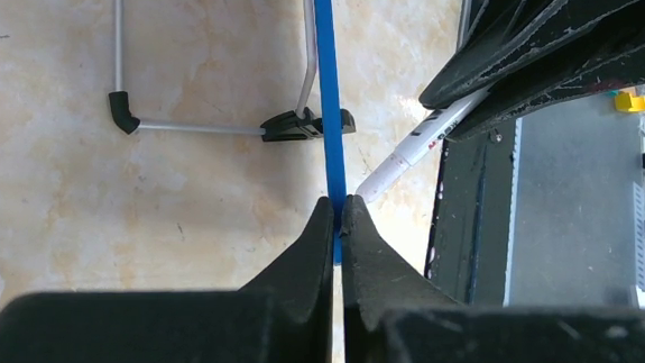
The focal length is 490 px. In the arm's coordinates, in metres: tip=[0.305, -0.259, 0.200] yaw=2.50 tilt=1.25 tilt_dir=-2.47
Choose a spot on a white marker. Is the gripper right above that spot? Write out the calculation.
White marker: pixel (443, 119)
Spot straight below the gripper: (153, 247)
Gap right in the picture ~ 0.045 m
Gap up in the picture ~ 0.038 m
Picture right, in the arm's axes = (cos(yaw), sin(yaw)) = (cos(2.50), sin(2.50)) = (-0.801, 0.598)
Picture up, in the arm's axes = (-sin(yaw), cos(yaw)) = (-0.598, -0.801)
Move = gap right * picture right + gap up * picture up = 0.045 * (-0.801, 0.598) + 0.038 * (-0.598, -0.801) = (-0.059, -0.004) m
New position = tip + move = (0.305, -0.259) + (-0.059, -0.004) = (0.246, -0.263) m
Distance to move = sqrt((-0.059)**2 + (-0.004)**2) = 0.059 m
Lined up (within 0.02 m)? 0.059 >= 0.02, so no
